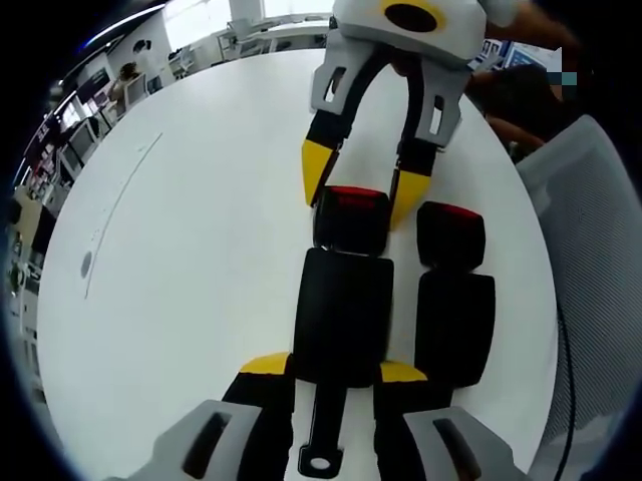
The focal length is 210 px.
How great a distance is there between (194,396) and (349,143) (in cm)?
26.4

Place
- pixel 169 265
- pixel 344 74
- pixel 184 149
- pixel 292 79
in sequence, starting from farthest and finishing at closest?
pixel 292 79 → pixel 184 149 → pixel 169 265 → pixel 344 74

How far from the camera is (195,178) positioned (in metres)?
0.179

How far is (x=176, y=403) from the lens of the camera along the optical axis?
10.4cm

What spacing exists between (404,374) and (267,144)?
0.742ft

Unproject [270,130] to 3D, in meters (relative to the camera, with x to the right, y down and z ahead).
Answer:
(-0.067, -0.140, 0.203)

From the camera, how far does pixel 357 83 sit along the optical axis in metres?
0.105

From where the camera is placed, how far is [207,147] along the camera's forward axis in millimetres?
198

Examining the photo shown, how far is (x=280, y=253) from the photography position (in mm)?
150

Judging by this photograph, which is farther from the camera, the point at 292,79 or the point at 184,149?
the point at 292,79

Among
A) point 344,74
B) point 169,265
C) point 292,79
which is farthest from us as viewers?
point 292,79

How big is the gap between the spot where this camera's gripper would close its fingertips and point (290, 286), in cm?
5.4

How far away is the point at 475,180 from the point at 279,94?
0.943 ft

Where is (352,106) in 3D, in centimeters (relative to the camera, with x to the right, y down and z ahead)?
(1.5, -9.9, 11.6)

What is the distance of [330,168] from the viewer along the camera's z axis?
14.3 cm

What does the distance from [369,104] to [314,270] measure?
9.68 inches

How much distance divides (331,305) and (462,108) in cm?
39.9

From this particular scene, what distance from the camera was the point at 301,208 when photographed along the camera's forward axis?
0.163 metres

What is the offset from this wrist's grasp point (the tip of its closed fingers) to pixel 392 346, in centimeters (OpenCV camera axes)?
(3.8, 0.2, 1.1)

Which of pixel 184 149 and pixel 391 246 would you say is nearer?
pixel 391 246

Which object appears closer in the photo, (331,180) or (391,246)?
(391,246)

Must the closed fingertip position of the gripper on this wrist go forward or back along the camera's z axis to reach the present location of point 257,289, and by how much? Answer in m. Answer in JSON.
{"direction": "forward", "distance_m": 0.025}

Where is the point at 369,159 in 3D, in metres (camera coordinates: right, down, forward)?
(0.038, -0.090, 0.185)

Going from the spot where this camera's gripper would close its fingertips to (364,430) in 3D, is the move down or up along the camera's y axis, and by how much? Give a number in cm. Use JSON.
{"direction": "down", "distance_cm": 6.0}

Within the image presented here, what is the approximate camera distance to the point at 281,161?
183 mm

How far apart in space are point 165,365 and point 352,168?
236 millimetres

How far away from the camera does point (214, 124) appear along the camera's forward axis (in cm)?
21.7
